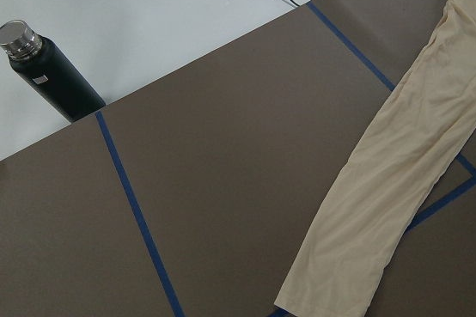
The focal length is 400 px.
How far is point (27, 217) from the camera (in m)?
0.554
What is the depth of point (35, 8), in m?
0.957
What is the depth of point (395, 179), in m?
0.521
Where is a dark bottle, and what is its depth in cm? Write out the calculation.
Position in the image: (37, 59)
Edge pixels: (32, 86), (63, 55)
Apparent size = sqrt((63 - 32)^2 + (86 - 55)^2) = 44 px
Real size ≈ 6.8 cm
Distance = focal length * real size / apparent size = 400 * 6.8 / 44 = 61.8 cm
